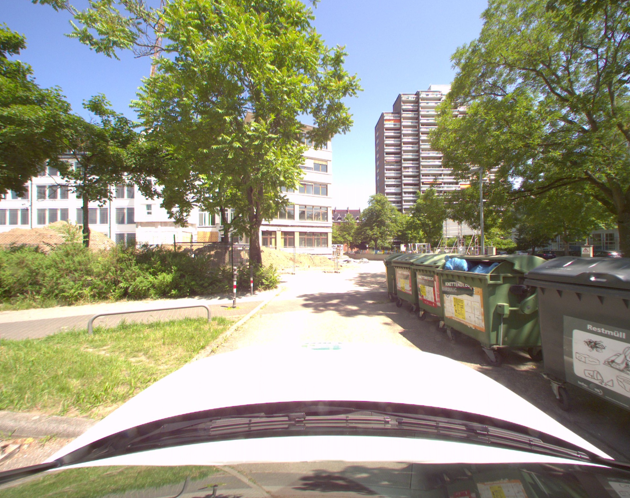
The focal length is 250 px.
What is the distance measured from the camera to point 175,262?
345 inches

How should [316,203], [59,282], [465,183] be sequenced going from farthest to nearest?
[316,203], [465,183], [59,282]

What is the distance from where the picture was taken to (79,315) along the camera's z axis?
5644 mm

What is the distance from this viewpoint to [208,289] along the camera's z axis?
9.00m

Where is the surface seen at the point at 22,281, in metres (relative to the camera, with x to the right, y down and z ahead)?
(-8.59, 0.94, 7.55)

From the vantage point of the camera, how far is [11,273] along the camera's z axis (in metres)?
7.50

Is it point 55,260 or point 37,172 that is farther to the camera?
point 37,172

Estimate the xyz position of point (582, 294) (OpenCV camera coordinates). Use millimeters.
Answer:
(2308, 389, 2159)

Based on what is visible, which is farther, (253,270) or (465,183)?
(465,183)

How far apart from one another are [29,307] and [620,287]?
10850 millimetres

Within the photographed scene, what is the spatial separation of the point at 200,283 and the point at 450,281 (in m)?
7.99

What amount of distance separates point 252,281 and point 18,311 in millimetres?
5602

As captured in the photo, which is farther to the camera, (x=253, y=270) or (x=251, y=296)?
(x=253, y=270)

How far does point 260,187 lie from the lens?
427 inches

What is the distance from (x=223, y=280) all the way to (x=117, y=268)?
10.6 ft

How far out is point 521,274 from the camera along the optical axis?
2664 mm

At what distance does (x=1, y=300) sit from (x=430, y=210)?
1711cm

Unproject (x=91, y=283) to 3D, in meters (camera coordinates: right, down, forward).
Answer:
(-7.15, 1.07, 8.18)

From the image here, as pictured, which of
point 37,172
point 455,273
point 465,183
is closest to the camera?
point 455,273

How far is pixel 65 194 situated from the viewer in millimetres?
42823

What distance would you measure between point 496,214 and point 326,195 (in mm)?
28739

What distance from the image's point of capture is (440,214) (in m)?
15.7

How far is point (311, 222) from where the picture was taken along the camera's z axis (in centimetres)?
4017
